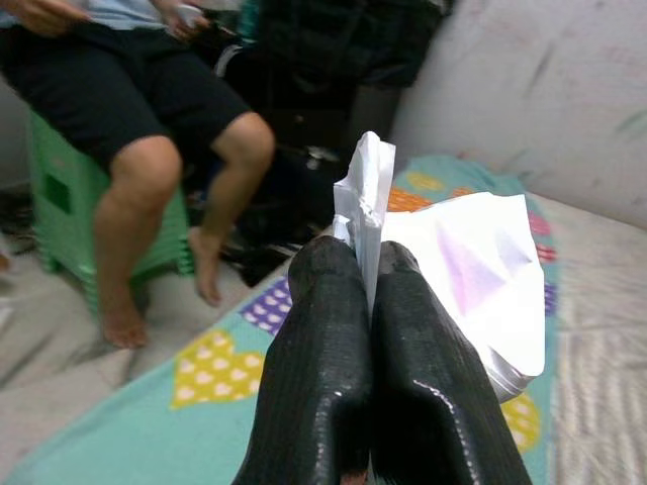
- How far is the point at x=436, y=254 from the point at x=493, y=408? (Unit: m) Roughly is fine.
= 0.07
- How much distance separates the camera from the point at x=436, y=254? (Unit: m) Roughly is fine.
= 0.12
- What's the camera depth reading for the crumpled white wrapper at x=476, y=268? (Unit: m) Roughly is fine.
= 0.12
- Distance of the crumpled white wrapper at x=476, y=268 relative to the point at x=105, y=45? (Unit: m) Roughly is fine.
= 1.02
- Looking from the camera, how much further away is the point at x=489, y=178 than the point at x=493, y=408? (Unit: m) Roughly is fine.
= 1.27
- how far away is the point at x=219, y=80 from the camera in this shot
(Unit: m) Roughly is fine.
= 1.00
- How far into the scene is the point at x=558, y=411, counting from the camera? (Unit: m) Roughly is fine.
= 0.60
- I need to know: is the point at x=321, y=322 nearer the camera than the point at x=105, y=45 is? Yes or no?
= yes
